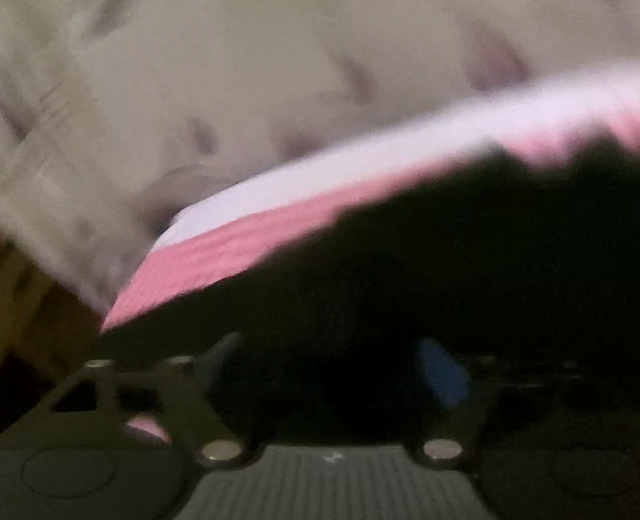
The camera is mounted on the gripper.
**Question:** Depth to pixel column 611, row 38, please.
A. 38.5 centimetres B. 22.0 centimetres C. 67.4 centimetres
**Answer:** B. 22.0 centimetres

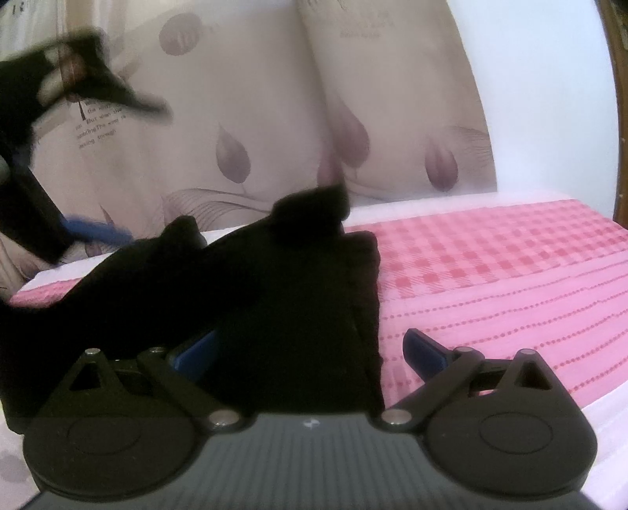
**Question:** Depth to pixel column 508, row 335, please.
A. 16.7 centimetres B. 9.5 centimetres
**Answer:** A. 16.7 centimetres

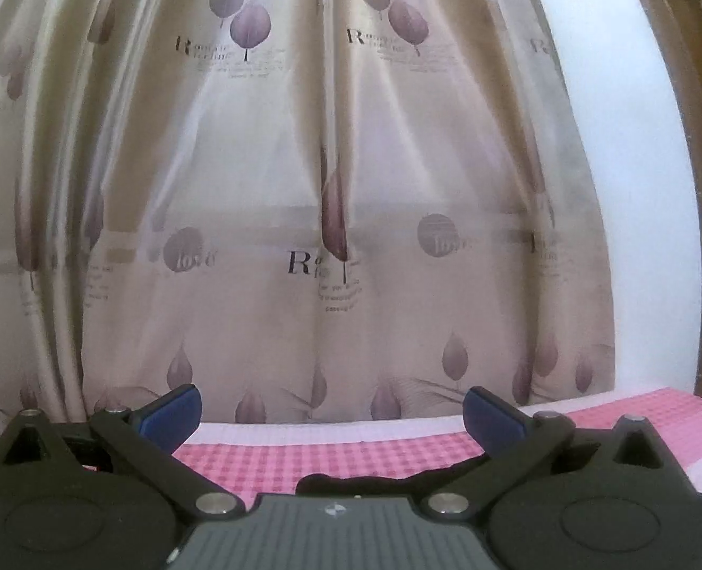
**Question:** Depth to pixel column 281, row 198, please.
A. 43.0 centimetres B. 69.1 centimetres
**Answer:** B. 69.1 centimetres

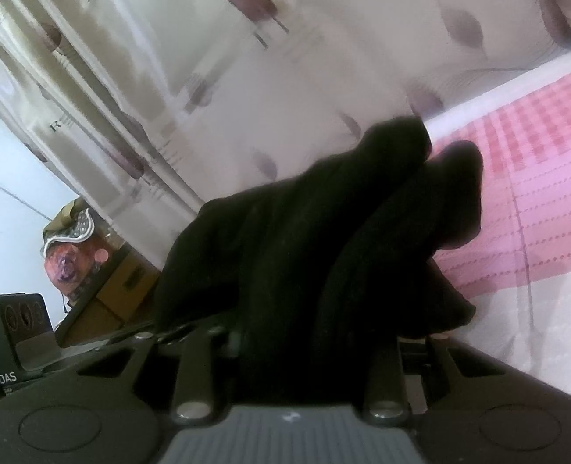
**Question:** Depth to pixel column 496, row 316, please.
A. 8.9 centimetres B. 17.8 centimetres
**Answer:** B. 17.8 centimetres

